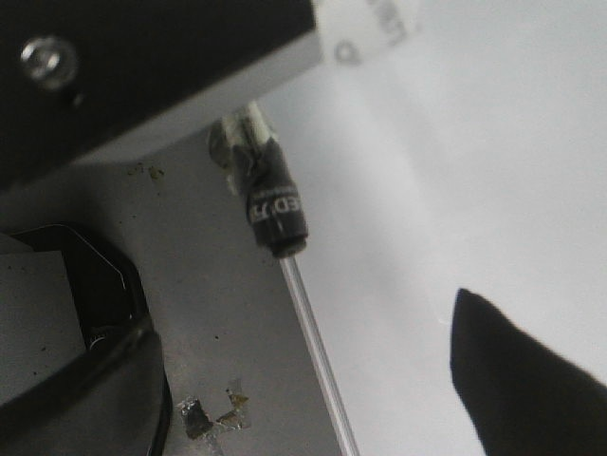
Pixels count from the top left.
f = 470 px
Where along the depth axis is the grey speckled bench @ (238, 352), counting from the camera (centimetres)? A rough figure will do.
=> 98 centimetres.
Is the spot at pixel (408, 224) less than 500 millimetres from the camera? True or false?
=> True.
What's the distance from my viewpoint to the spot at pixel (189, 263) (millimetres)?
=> Close to 1009 millimetres.
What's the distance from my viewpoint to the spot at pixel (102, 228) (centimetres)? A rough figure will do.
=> I'd say 100 centimetres.
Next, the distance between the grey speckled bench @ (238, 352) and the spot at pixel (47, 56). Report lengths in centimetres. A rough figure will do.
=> Somewhere around 97 centimetres.
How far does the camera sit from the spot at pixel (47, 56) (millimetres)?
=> The spot at pixel (47, 56) sits about 65 millimetres away.
